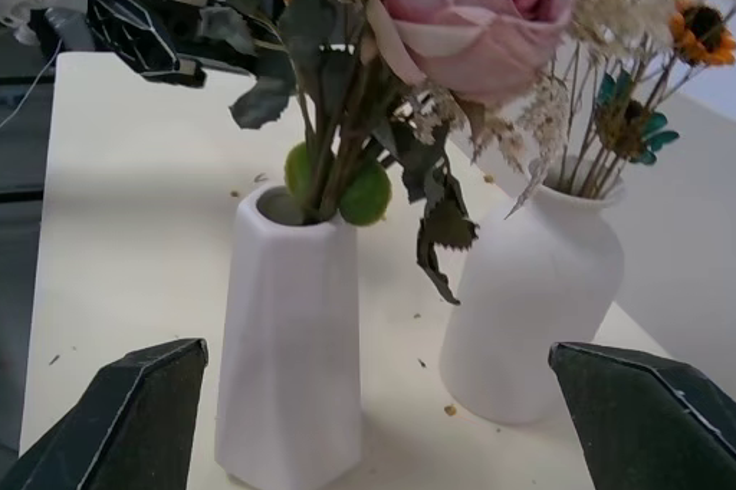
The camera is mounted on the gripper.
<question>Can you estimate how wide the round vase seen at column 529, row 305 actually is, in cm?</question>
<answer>7.6</answer>
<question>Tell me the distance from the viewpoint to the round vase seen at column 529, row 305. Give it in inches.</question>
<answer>11.1</answer>
